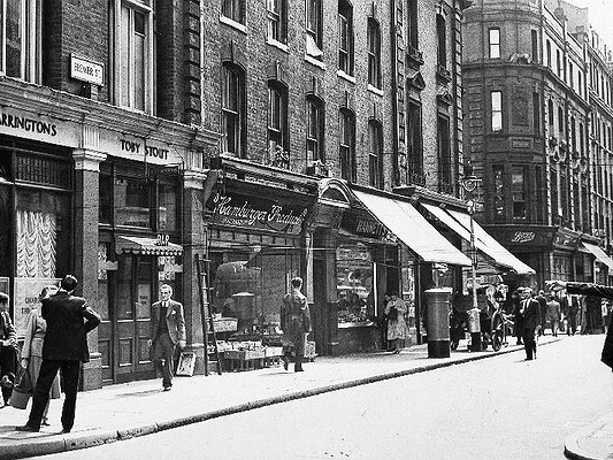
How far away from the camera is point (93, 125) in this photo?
16.8m

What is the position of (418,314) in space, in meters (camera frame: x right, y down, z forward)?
(3.54, 2.68, 31.20)

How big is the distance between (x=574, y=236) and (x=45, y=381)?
44.3 m

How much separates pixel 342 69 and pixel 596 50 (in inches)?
1585

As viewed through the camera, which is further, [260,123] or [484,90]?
[484,90]

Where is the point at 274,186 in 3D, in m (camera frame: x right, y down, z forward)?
(-0.72, -0.97, 22.16)

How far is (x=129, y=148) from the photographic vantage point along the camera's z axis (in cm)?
1786

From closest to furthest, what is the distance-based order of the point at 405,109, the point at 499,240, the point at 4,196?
the point at 4,196 < the point at 405,109 < the point at 499,240

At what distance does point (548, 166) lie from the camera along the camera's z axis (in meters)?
49.4

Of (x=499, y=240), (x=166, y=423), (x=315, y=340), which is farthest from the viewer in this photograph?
(x=499, y=240)

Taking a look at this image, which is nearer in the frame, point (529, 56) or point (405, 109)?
point (405, 109)

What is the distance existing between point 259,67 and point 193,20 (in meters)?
2.96

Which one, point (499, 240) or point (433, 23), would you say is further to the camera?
point (499, 240)

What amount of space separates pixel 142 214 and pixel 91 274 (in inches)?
86.0

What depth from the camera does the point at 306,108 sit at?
2492 centimetres

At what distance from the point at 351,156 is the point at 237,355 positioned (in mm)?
8858

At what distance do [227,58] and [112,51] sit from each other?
12.4 ft

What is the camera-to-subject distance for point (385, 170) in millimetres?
29119

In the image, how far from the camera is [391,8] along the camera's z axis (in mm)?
29929

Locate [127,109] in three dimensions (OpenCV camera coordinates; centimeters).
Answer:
(-319, -214, 1752)

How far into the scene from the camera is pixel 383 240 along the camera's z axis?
1114 inches

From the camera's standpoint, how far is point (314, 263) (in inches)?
995

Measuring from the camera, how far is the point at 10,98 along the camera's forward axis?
584 inches
